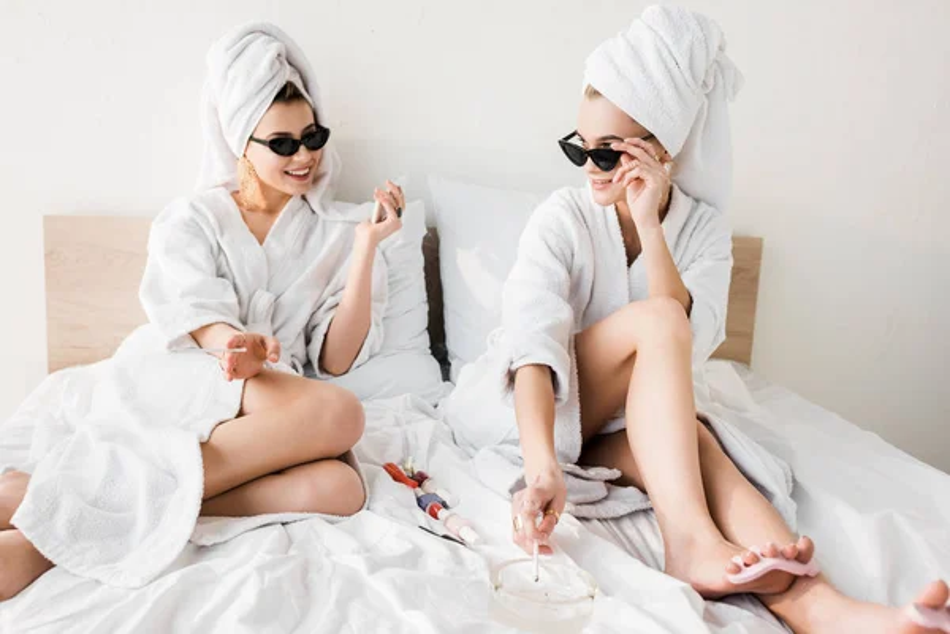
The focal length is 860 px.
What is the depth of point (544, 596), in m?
0.980
